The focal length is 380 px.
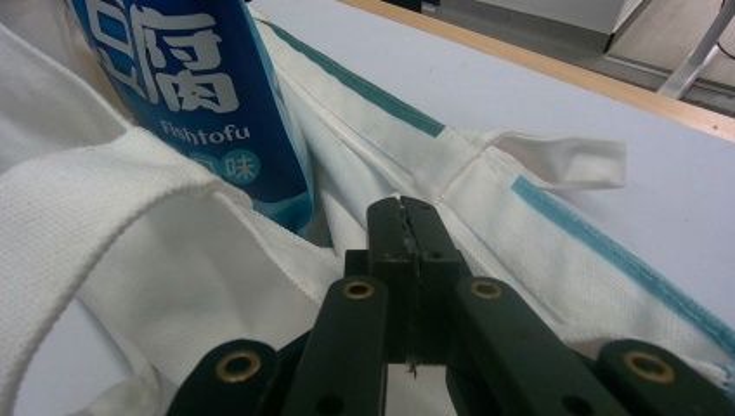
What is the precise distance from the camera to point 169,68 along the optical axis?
125 millimetres

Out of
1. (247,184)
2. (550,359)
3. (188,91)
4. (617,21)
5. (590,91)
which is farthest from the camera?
(617,21)

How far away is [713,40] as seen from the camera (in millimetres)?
1264

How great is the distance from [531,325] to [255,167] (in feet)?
0.410

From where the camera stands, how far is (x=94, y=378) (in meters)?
0.205

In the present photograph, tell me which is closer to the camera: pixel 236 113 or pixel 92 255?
pixel 92 255

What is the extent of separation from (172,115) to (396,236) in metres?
0.103

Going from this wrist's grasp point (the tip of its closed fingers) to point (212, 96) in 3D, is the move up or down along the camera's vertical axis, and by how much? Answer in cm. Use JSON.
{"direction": "up", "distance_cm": 4.6}

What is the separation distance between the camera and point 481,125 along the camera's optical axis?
0.306 metres

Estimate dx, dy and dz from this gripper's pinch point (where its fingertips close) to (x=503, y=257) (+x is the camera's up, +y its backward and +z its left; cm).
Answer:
(-2.0, -8.6, -6.3)

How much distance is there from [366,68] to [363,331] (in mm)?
344

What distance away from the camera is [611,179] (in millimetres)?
223

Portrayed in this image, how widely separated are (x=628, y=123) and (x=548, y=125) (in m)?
0.060

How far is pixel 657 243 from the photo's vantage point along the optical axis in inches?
9.05

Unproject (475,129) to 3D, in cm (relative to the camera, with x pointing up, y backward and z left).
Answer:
(6.3, -30.3, -8.8)

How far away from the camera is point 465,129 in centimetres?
30.4

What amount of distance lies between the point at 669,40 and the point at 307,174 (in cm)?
185.6

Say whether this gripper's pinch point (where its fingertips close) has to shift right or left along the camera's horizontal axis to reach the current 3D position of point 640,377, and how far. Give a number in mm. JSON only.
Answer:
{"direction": "right", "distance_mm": 30}

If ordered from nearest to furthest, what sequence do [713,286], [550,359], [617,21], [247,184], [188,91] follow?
[550,359]
[188,91]
[247,184]
[713,286]
[617,21]

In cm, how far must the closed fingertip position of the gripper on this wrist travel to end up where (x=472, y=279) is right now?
4.1

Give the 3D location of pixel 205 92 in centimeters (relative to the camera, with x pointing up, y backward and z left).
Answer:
(4.0, -13.1, 5.6)

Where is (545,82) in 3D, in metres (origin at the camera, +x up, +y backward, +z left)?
(0.111, -0.334, -0.159)

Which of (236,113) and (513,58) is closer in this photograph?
(236,113)

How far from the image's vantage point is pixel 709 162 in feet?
0.865

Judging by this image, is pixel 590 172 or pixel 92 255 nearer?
pixel 92 255

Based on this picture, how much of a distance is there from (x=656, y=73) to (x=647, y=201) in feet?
4.776

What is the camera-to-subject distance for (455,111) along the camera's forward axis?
0.318m
